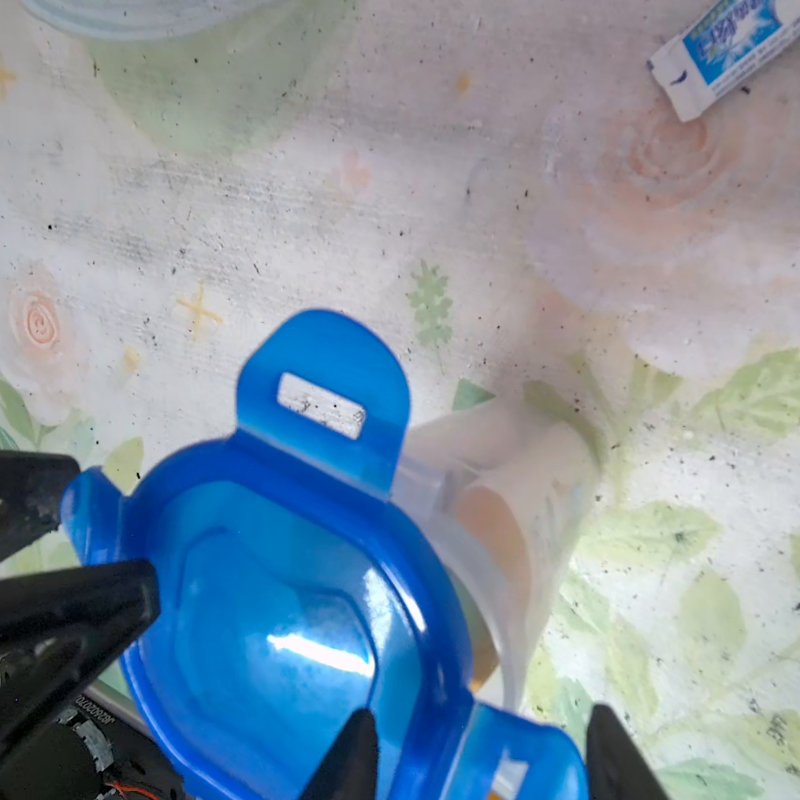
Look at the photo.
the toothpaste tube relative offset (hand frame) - 9 centimetres to the right, 12 centimetres up, 15 centimetres forward
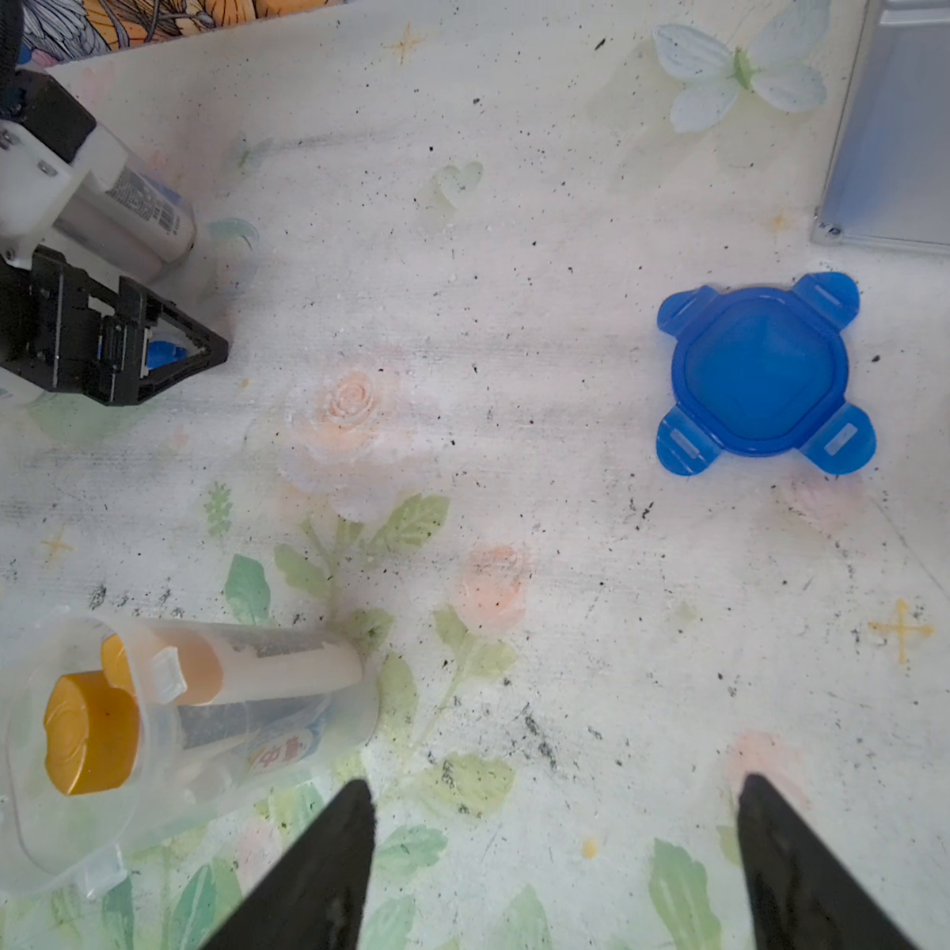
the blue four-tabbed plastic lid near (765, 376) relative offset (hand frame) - 11 centimetres to the right, 2 centimetres up, 21 centimetres forward
